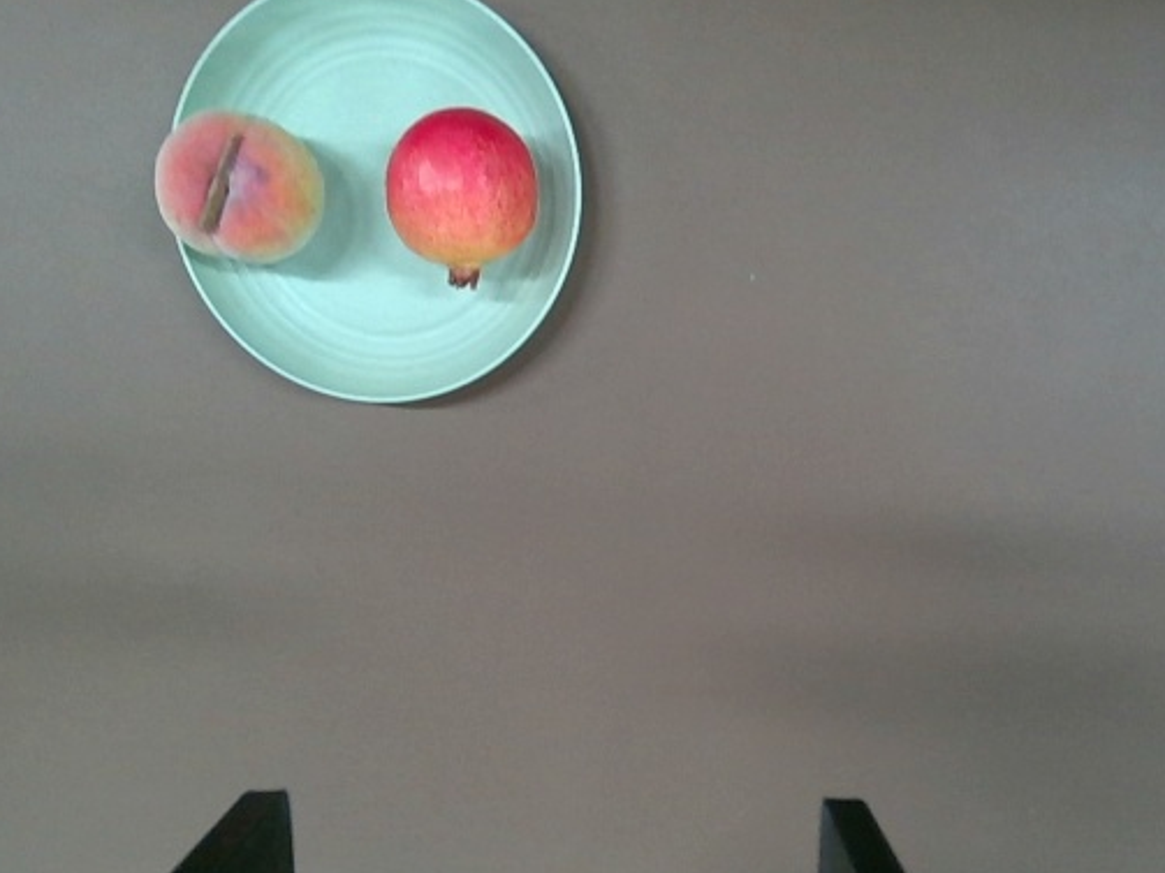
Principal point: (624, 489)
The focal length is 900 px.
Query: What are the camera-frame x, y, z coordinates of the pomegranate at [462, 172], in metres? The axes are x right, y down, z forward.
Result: (-0.079, -0.155, 0.436)
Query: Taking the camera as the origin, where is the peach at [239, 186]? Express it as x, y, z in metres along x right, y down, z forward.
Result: (-0.194, -0.153, 0.449)
